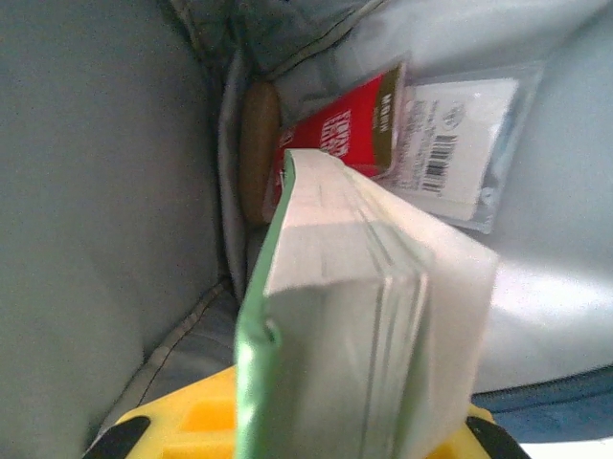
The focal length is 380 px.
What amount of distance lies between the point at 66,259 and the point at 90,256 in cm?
1.3

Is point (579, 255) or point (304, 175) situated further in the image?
point (579, 255)

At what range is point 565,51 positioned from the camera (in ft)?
0.75

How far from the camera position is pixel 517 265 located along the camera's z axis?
0.762 ft

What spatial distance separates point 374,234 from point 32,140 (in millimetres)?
158

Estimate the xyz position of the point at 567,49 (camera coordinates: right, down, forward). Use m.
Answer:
(0.160, -0.113, 0.228)

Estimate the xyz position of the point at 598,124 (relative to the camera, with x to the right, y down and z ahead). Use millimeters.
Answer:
(164, -61, 210)

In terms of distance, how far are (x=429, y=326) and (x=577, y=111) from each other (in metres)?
0.23

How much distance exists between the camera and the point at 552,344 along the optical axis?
211 mm

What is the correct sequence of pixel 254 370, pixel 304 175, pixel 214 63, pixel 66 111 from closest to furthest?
pixel 254 370, pixel 304 175, pixel 66 111, pixel 214 63

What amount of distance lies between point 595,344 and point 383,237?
0.658 ft

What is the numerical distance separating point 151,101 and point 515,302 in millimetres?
250

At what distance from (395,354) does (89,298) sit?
6.70 inches

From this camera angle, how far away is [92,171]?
0.591ft

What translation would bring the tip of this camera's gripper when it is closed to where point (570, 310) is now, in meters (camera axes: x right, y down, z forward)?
(0.145, 0.007, 0.113)

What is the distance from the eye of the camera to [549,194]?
0.22 m

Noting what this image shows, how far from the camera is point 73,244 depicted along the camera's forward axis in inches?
6.71

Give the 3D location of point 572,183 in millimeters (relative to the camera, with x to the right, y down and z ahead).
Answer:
(154, -29, 215)

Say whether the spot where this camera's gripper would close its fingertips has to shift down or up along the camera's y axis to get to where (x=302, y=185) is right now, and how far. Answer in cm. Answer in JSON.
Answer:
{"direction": "up", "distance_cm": 4.6}

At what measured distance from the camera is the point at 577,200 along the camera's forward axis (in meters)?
0.21

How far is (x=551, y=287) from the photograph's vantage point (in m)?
0.22

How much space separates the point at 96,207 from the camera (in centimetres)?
18.2

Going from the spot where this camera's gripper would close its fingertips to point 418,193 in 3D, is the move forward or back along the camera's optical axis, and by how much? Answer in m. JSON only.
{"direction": "forward", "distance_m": 0.125}

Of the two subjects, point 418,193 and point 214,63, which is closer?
point 418,193

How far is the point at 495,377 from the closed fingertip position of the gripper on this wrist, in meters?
0.19

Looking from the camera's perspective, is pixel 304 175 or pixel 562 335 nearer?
pixel 304 175

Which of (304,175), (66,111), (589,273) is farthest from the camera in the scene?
(589,273)
